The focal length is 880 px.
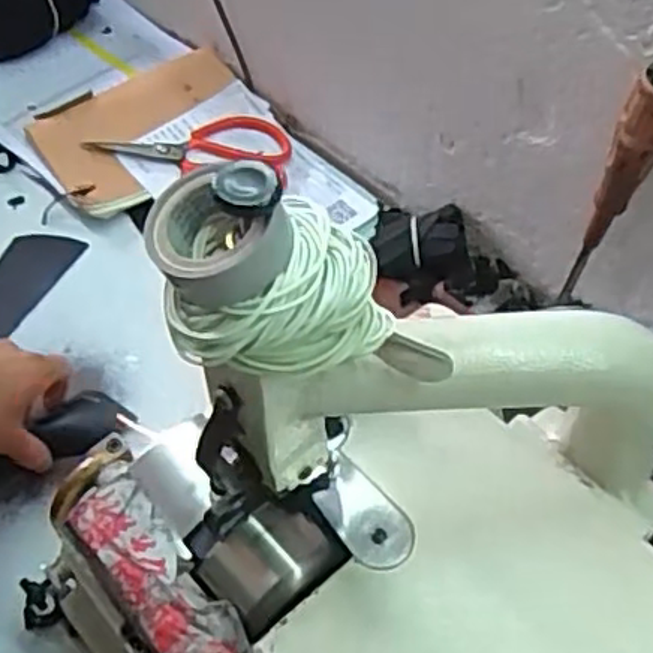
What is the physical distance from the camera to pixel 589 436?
461mm

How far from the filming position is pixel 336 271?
1.011 feet

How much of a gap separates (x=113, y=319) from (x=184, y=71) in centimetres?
28.6

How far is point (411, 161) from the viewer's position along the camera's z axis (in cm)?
73.9

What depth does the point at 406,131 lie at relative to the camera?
0.723m

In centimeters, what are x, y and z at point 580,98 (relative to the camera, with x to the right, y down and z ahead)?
(16.2, -14.7, 56.1)

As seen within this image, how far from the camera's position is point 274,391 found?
1.150ft

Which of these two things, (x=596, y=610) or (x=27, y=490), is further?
(x=27, y=490)

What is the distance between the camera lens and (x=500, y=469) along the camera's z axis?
47.9cm

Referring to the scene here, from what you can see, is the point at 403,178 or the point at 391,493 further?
the point at 403,178

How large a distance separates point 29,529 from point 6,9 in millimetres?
520

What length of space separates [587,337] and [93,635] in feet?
1.181

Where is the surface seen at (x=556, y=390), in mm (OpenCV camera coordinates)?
(101, 27, 392)

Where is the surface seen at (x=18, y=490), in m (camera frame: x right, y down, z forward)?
(-0.216, 0.114, 0.621)

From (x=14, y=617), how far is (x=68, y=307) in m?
0.253

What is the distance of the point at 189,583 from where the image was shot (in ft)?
1.451

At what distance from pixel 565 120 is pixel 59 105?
49.7 centimetres

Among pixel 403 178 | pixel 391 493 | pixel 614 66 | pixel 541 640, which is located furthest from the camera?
pixel 403 178

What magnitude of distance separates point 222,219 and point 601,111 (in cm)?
33.8

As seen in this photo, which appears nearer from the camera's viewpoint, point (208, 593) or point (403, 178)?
point (208, 593)

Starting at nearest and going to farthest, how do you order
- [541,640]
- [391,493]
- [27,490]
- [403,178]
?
[541,640]
[391,493]
[27,490]
[403,178]

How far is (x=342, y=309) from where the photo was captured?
30.8 cm

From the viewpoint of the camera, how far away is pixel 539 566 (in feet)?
1.461
